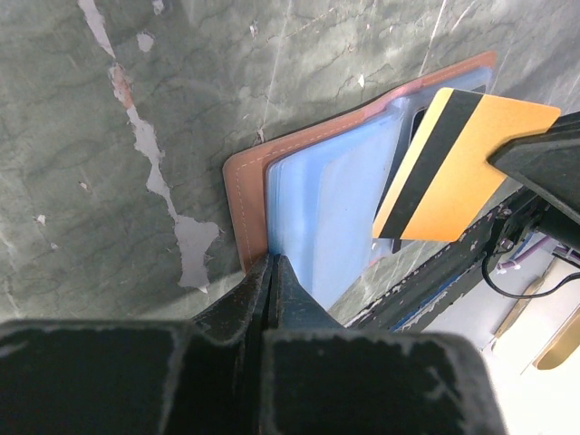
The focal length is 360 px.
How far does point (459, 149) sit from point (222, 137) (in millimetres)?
107

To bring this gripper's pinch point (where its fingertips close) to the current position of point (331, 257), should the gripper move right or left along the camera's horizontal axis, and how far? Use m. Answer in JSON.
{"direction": "right", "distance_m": 0.018}

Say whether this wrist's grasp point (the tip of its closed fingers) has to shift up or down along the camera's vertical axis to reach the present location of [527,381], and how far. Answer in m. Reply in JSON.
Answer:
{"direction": "down", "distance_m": 0.357}

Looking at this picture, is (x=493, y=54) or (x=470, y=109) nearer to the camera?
(x=470, y=109)

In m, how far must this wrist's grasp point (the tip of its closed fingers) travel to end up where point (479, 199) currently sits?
0.10

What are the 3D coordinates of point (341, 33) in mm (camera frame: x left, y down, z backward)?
(-18, -63, -119)

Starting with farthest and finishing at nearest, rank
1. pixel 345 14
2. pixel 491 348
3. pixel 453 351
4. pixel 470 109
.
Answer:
pixel 491 348 → pixel 470 109 → pixel 345 14 → pixel 453 351

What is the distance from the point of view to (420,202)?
0.588 ft

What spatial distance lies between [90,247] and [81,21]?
0.06 metres

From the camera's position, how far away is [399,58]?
14.2cm

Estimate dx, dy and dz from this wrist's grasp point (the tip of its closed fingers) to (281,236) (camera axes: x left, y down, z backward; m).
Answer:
(0.004, -0.013, 0.012)

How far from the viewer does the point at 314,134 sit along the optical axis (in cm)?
12.9

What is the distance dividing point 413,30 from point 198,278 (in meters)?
0.13

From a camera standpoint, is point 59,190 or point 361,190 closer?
point 59,190

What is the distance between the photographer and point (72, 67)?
0.260 ft

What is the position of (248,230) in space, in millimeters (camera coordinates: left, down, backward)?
(15, 4, -133)

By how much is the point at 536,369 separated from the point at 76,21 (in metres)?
1.03

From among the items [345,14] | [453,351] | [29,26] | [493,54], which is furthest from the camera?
[493,54]

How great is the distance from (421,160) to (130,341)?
153 mm

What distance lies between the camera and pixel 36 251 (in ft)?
0.31

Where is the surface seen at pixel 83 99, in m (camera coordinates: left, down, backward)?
(0.049, -0.029, -0.084)

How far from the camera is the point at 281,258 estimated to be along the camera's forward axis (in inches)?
5.34

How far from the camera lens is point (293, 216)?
0.13 metres

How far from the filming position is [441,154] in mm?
159

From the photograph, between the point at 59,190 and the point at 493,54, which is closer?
the point at 59,190

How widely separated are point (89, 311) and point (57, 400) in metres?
0.10

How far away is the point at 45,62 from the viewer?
7.6cm
